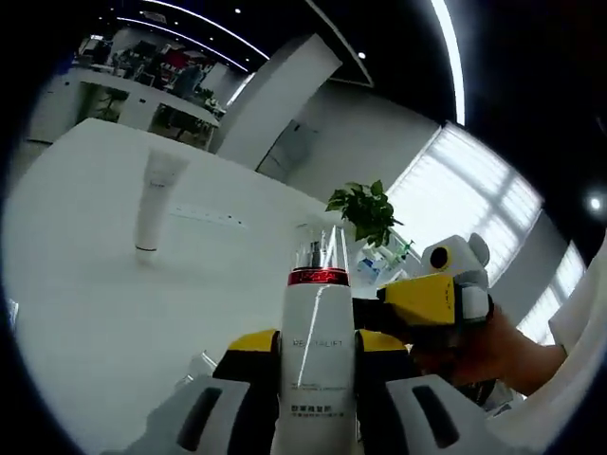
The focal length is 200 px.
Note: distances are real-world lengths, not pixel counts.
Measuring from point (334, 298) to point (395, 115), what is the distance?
308.7 cm

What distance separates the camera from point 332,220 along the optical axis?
1343 millimetres

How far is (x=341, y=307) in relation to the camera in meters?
0.10

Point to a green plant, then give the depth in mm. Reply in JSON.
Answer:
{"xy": [365, 210], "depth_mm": 915}

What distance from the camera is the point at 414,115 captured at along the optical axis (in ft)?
7.00

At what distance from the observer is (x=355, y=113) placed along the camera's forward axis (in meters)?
2.64

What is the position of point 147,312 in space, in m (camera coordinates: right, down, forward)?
(-0.226, 0.099, 0.191)

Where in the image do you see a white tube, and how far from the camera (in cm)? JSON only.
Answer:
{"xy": [156, 204], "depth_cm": 20.7}

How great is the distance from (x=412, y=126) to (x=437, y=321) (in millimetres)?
2921

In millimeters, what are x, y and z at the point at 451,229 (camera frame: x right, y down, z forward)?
(1570, -117, 1865)

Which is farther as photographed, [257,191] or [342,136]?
[342,136]

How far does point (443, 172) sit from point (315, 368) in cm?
260.7

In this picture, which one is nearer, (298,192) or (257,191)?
(257,191)

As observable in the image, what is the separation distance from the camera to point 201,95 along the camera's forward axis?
2.83m

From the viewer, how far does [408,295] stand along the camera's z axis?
0.254ft

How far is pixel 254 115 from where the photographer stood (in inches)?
83.13

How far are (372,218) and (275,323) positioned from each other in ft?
2.34

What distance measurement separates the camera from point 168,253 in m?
0.29

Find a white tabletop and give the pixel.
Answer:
(85,313)

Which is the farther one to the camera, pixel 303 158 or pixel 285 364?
pixel 303 158
